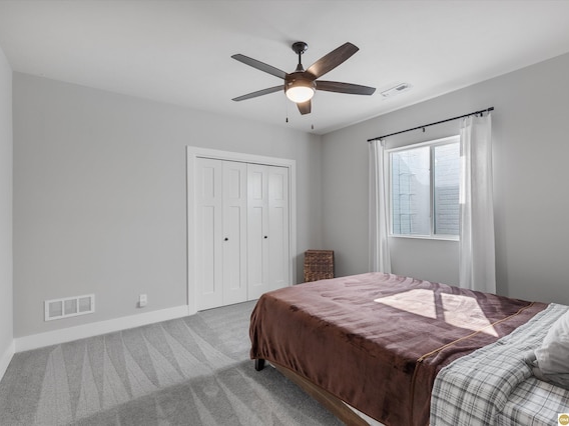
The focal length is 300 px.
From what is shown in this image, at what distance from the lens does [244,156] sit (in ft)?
13.9

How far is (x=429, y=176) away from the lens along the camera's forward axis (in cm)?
362

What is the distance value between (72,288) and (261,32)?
3.03 meters

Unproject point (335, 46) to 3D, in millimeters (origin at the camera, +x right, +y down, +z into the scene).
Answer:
(409, -1351, 2399)

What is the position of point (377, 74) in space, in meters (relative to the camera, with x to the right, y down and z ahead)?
(0.91, -1.36, 2.91)

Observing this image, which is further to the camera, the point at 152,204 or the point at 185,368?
the point at 152,204

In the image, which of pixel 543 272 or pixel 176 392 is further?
pixel 543 272

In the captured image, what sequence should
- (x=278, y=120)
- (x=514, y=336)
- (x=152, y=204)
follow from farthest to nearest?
(x=278, y=120), (x=152, y=204), (x=514, y=336)

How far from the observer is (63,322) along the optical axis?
9.81ft

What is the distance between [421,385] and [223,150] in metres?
3.50

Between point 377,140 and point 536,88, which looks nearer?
point 536,88

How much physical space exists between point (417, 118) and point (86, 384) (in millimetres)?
4223

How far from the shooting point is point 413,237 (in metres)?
3.73

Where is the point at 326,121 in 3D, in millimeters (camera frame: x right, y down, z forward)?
(613, -1356, 4381)

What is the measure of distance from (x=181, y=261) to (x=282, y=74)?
2.59m

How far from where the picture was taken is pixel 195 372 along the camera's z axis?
2364 millimetres

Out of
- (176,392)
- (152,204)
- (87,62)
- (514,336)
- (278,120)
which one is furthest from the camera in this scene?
(278,120)

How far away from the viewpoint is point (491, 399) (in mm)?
1088

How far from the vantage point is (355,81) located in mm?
3025

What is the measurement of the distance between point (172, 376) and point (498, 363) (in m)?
2.16

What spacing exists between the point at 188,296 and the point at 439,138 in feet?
11.7

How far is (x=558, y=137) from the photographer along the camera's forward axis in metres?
2.59

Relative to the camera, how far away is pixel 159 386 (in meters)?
2.17
